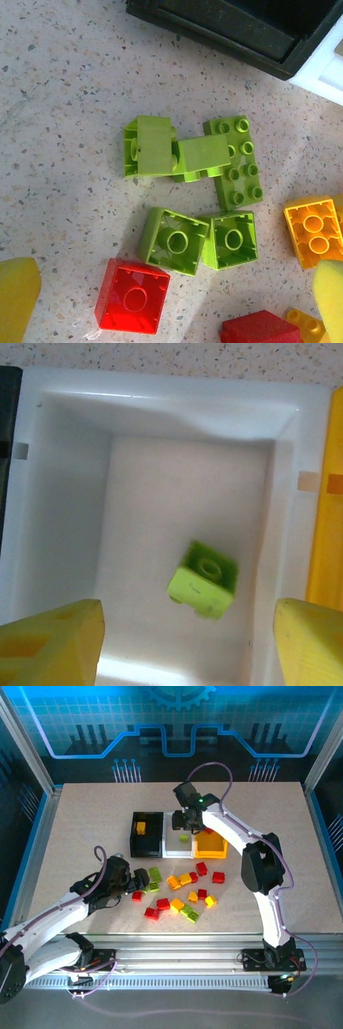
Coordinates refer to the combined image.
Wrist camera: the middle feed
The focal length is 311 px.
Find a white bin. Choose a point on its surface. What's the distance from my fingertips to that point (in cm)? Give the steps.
Where the fingertips would meet: pixel (188, 614), depth ≈ 9.3 cm
White bin: pixel (167, 385), depth ≈ 11.8 cm
Ahead = object depth - fingertip depth = 11.8 - 9.3 = 2.5 cm
Right of the fingertips ≈ -0.8 cm
Down from the fingertips ≈ -7.8 cm
Distance = √(ahead² + right² + down²) = √(2.5² + (-0.8)² + (-7.8)²) = 8.2 cm
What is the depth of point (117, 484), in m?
0.197
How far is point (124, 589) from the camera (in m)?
0.196
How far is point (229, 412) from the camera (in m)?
0.124
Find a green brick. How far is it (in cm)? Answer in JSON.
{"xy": [203, 579], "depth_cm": 15.7}
